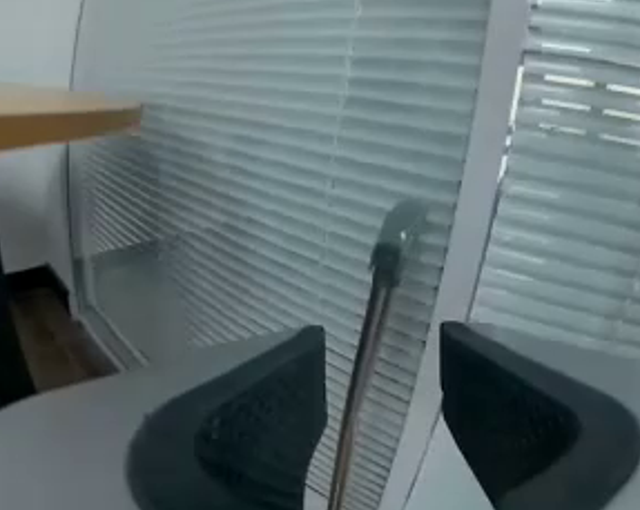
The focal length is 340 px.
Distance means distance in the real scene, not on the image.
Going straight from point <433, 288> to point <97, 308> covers 898 millimeters.
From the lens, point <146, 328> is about 714 millimeters away.
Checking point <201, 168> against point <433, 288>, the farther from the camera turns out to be point <201, 168>.
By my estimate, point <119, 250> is 698 millimeters from the camera.
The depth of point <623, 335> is 238 millimeters.
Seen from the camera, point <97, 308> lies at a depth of 872 millimeters.
